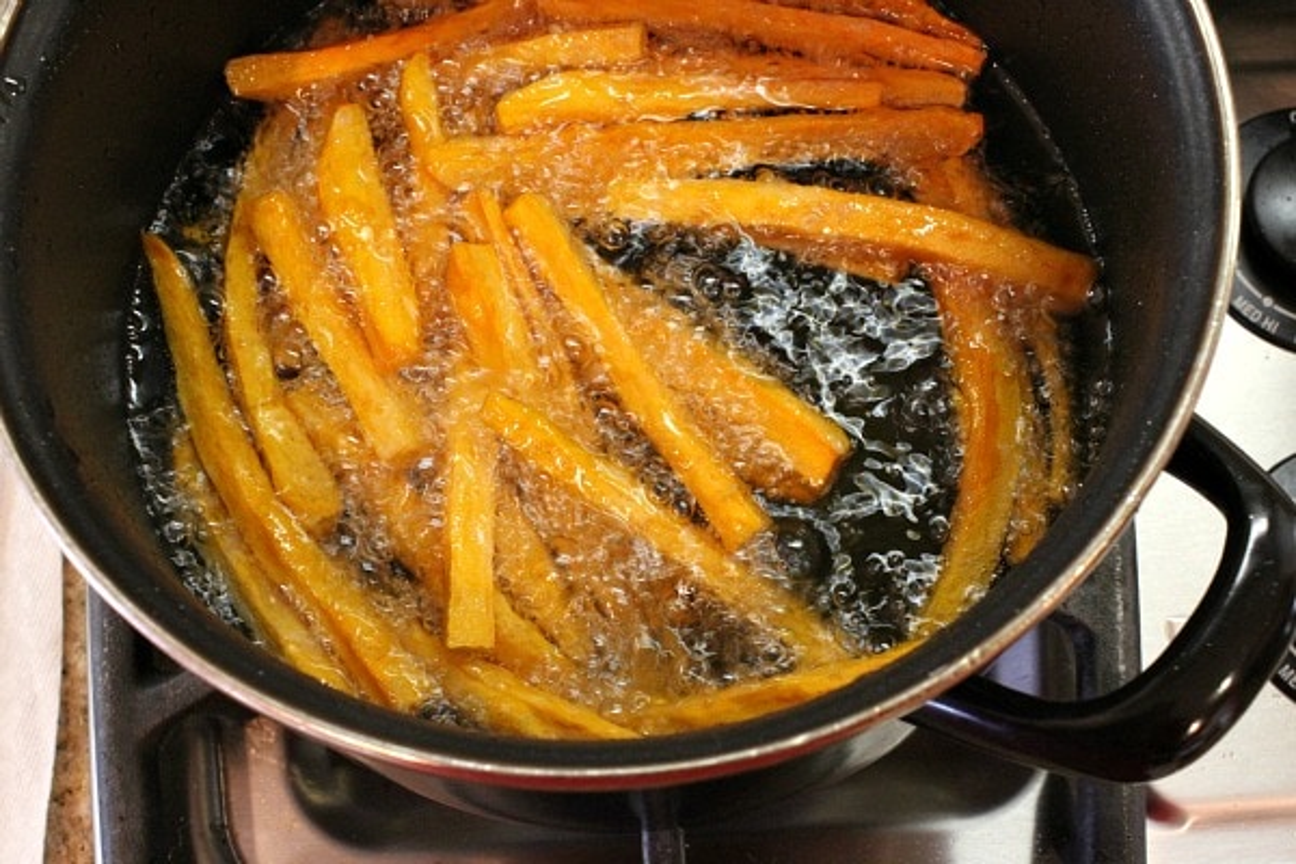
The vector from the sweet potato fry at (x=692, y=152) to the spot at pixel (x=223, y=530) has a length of 12.1 cm.
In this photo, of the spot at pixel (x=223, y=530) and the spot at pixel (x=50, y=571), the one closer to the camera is the spot at pixel (x=223, y=530).
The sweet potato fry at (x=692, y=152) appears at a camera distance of 43.3 cm.
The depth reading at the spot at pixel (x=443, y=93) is 44.4 cm.
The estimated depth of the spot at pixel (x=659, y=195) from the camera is 42.5 cm.
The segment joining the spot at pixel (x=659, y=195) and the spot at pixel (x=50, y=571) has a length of 16.4 cm.
